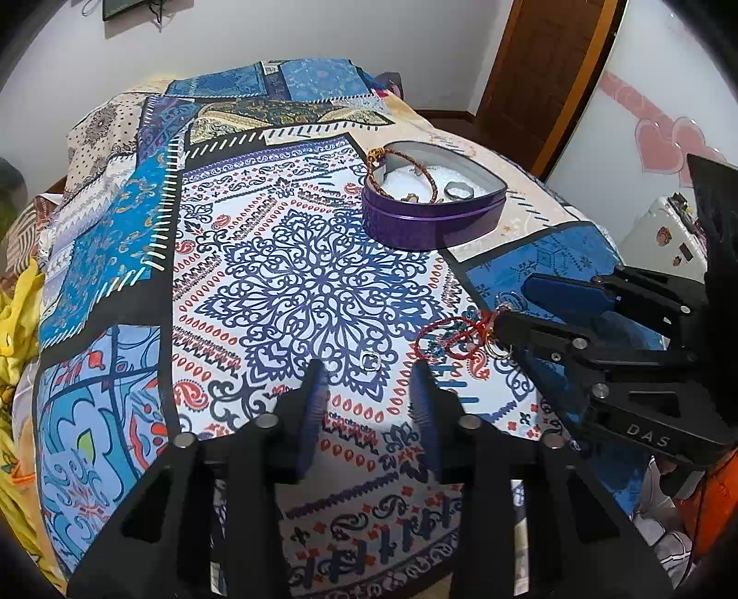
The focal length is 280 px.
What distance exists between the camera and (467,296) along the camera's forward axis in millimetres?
160

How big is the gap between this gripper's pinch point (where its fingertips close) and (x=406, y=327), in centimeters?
3.2

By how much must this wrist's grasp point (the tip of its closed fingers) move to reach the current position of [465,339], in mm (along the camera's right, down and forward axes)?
(51, -12, 14)

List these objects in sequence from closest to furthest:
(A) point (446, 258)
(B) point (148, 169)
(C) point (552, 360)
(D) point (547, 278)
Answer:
(C) point (552, 360)
(D) point (547, 278)
(A) point (446, 258)
(B) point (148, 169)

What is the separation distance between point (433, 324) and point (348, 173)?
5.96 inches

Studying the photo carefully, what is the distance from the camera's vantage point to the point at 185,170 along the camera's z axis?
205 millimetres

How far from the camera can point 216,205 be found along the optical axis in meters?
0.194

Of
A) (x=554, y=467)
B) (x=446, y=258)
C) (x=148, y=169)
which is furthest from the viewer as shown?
(x=148, y=169)

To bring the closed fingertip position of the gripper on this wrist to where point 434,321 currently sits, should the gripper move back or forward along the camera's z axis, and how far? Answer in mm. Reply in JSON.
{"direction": "forward", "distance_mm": 19}

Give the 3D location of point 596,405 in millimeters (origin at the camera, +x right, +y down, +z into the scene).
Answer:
(79, 38, 70)

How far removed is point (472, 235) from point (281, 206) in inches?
5.47

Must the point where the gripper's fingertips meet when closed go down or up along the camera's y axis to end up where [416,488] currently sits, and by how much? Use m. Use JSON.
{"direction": "down", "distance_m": 0.044}

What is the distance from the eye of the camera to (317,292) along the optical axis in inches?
6.13

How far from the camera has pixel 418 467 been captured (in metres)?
0.102

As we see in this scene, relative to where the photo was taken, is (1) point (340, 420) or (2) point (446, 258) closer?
(1) point (340, 420)

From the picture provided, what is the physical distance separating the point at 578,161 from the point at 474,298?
1173mm

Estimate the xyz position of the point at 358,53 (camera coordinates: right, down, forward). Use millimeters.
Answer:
(-60, -1312, 1109)

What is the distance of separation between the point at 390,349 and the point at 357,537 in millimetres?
90

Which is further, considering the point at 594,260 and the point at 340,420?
the point at 594,260

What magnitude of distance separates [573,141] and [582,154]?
6.8cm

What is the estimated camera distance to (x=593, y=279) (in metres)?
0.126

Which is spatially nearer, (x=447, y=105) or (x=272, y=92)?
(x=272, y=92)

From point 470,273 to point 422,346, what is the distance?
59mm

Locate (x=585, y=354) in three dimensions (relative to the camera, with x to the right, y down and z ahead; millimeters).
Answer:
(88, 24, 90)

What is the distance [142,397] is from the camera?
85 mm

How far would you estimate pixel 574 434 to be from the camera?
10.4 cm

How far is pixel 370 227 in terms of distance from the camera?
177mm
